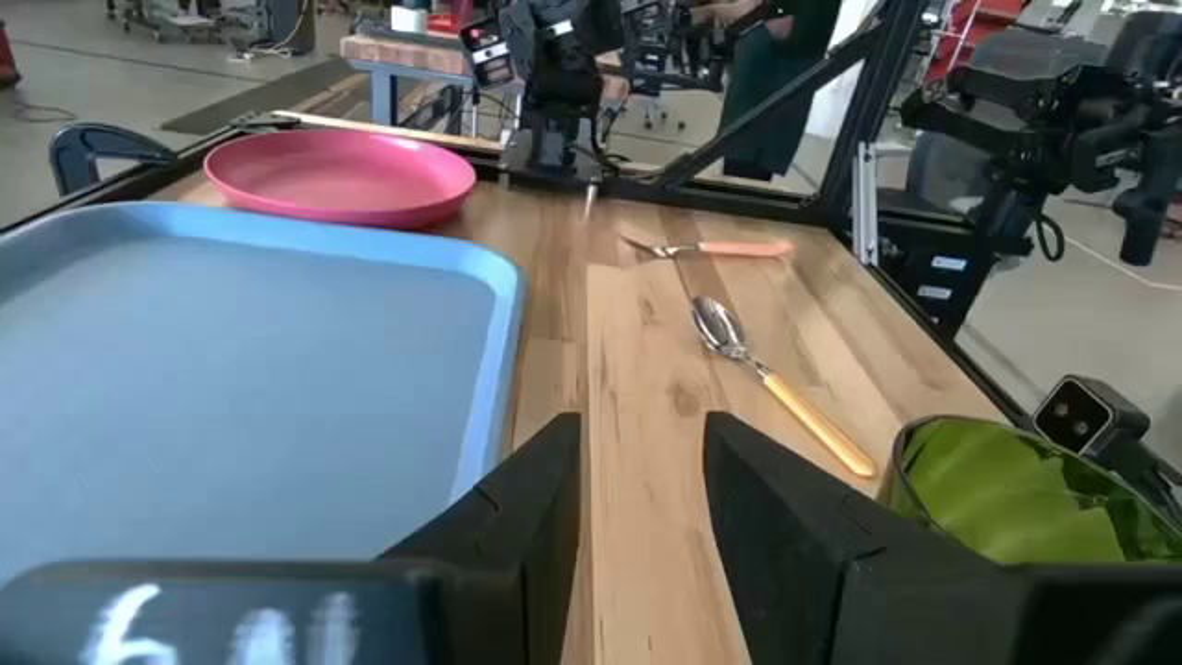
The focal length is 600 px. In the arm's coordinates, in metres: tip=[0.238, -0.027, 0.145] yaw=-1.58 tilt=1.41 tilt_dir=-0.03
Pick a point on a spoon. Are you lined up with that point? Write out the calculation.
Spoon: pixel (721, 329)
Where the gripper would land if lowered vertically: below the picture
Gap right in the picture ≈ 0.107 m
Gap up in the picture ≈ 0.326 m
Picture right, in the arm's axes = (cos(yaw), sin(yaw)) = (cos(-1.58), sin(-1.58)) = (-0.009, -1.000)
Picture up, in the arm's axes = (-sin(yaw), cos(yaw)) = (1.000, -0.009)
Move = gap right × picture right + gap up × picture up = 0.107 × (-0.009, -1.000) + 0.326 × (1.000, -0.009) = (0.325, -0.110) m
New position = tip + move = (0.238, -0.027) + (0.325, -0.110) = (0.563, -0.137) m
Length of the move = √(0.325² + (-0.110)²) = 0.343 m
Lined up (within 0.02 m)? 0.343 ≥ 0.02, so no
